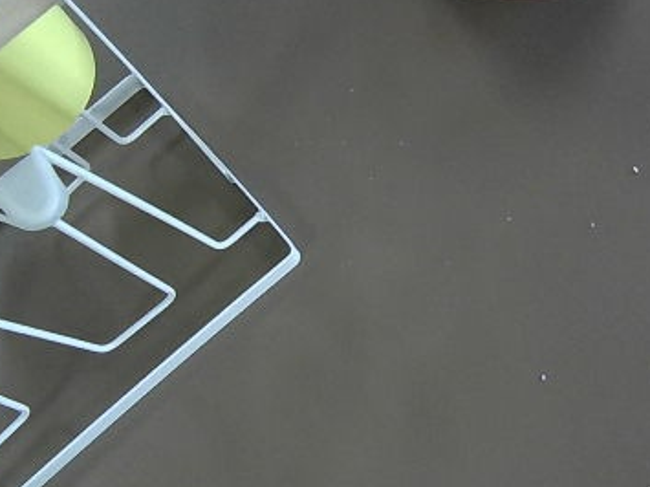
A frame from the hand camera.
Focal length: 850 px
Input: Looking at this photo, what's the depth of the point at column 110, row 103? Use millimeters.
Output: 452 mm
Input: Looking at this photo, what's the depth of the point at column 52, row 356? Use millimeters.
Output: 425 mm
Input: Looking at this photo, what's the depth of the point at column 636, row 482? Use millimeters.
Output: 359 mm
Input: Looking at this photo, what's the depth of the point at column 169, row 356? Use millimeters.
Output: 415 mm
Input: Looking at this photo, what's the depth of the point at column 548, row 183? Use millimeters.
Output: 404 mm
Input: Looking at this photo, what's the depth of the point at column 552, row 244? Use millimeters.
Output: 395 mm
